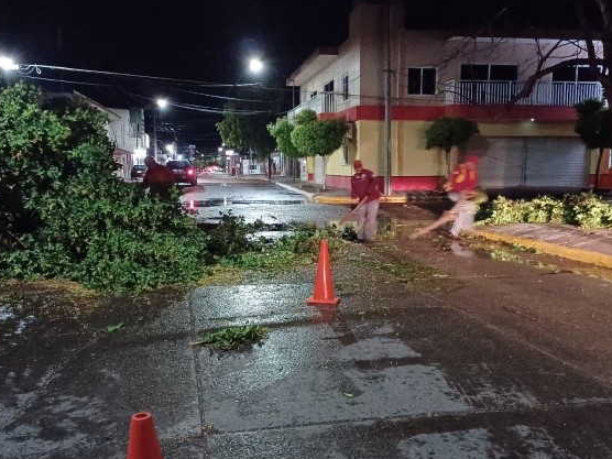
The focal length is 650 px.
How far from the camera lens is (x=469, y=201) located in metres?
12.8

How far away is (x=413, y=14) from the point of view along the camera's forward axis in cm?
2886

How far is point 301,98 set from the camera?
46.4 m

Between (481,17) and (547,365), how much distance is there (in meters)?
24.3

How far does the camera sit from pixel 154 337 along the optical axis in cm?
628

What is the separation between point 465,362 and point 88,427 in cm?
297

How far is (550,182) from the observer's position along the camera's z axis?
96.5 ft

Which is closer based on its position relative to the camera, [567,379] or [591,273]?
[567,379]

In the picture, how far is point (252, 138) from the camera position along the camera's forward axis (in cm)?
5127

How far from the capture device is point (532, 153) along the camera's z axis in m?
29.1

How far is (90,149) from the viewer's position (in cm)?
1047

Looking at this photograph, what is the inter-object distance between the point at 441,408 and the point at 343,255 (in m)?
6.53

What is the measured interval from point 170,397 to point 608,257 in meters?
7.87

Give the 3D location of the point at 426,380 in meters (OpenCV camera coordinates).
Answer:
(0.93, 1.17, 4.94)

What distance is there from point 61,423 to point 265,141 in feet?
158

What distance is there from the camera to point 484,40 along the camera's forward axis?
28230 millimetres

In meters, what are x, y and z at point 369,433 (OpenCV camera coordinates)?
(0.40, 1.29, 4.05)

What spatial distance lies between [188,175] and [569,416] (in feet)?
110

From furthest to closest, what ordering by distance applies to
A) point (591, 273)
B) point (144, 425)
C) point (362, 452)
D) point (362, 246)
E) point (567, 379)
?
point (362, 246) → point (591, 273) → point (567, 379) → point (362, 452) → point (144, 425)

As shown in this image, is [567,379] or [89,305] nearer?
[567,379]

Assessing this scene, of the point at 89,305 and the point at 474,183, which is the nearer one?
the point at 89,305

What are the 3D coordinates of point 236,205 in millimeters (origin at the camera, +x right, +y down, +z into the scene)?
(-2565, -884, 23861)

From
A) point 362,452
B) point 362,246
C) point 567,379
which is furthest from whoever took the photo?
point 362,246
